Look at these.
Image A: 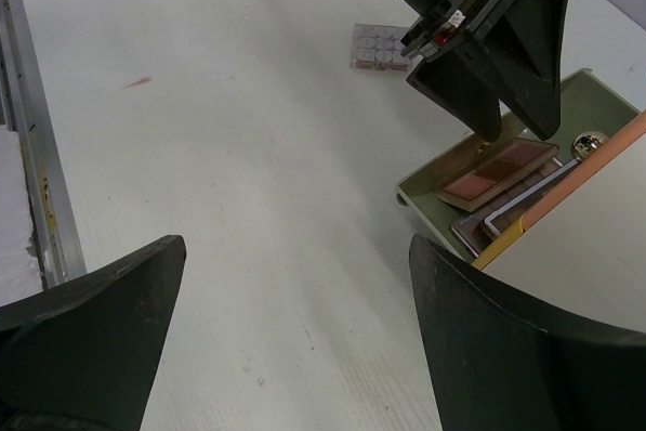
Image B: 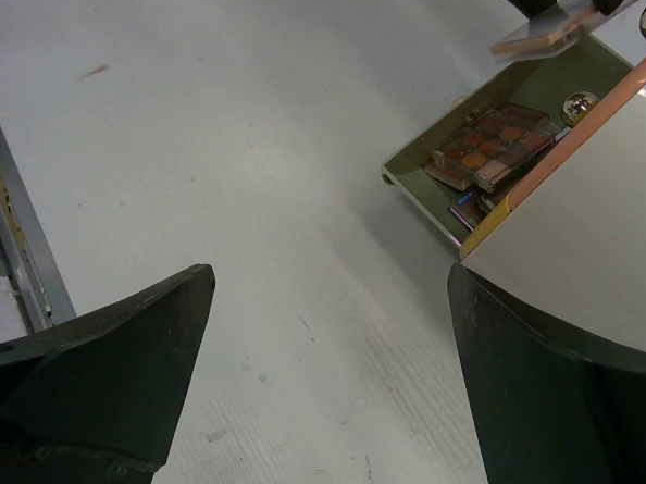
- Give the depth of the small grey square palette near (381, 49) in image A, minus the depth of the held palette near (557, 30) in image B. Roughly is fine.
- 25 centimeters.
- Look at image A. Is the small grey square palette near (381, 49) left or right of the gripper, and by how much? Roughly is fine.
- 8 centimeters right.
